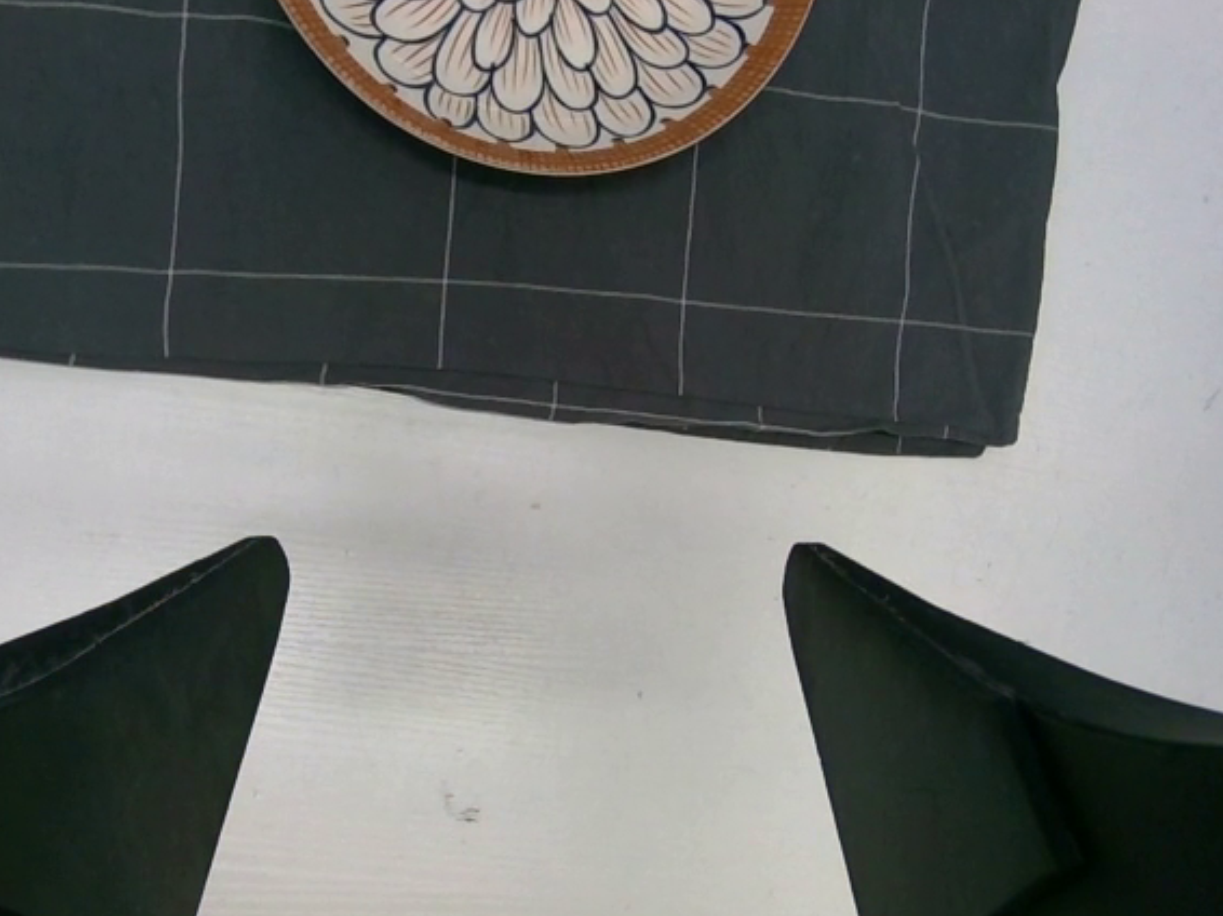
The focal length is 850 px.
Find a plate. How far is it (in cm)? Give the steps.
Location: (528, 48)
Edges: (316, 51), (787, 51)
Size in pixels = 787 - 316 = 471 px
True size ≈ 16.6 cm
Distance from the camera = focal length * true size / size in pixels = 850 * 16.6 / 471 = 30.0 cm
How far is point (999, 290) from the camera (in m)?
0.365
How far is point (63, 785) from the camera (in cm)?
8.4
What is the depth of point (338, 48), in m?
0.279
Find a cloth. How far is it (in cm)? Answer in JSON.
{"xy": [135, 182], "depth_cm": 29.2}
